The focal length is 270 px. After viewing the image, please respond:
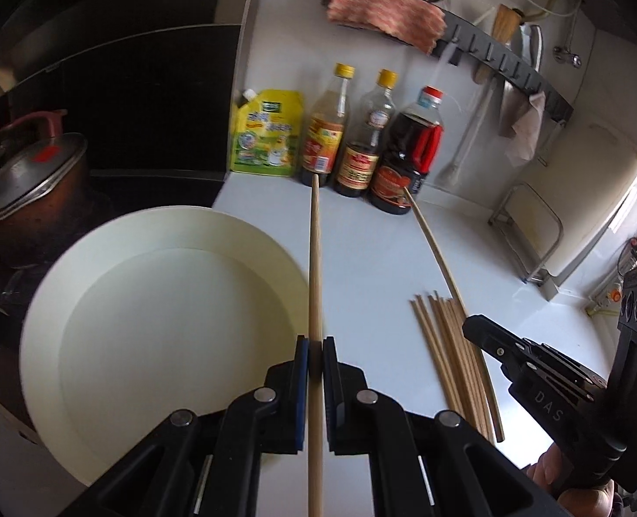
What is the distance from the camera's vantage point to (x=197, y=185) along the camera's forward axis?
445mm

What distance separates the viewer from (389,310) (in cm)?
33.7

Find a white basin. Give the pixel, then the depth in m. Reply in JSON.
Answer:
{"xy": [163, 316], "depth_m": 0.231}

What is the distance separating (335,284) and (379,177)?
25.1 cm

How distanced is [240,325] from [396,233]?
0.328m

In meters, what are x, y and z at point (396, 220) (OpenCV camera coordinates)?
(0.150, -0.075, 0.499)

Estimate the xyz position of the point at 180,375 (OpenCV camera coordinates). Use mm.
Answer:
(-122, 102, 196)

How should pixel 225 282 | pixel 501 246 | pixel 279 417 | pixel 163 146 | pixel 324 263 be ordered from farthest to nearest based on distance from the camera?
pixel 501 246
pixel 163 146
pixel 324 263
pixel 225 282
pixel 279 417

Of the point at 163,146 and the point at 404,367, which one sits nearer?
the point at 404,367

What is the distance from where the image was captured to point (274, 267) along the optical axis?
272 millimetres

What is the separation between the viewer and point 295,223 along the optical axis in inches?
16.58

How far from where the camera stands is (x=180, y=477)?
0.040 m

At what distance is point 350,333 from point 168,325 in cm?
20.0

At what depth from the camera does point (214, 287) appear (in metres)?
0.271

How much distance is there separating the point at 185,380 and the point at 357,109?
474mm

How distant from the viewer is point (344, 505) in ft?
0.527

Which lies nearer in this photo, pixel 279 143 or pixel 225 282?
pixel 225 282

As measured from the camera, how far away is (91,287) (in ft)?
0.736
